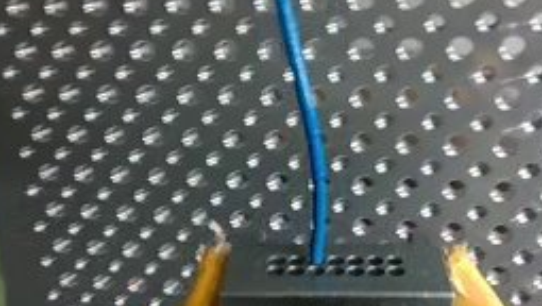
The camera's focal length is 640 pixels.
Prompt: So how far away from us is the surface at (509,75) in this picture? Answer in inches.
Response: About 9.8 in

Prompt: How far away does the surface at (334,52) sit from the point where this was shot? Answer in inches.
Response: About 10.6 in

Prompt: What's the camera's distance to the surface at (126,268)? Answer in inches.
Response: About 13.3 in

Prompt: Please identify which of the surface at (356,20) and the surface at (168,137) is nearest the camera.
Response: The surface at (356,20)

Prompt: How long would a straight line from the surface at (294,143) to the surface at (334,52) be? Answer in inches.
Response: About 1.8 in

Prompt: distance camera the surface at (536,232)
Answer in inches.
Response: About 10.4 in

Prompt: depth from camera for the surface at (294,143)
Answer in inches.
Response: About 11.3 in

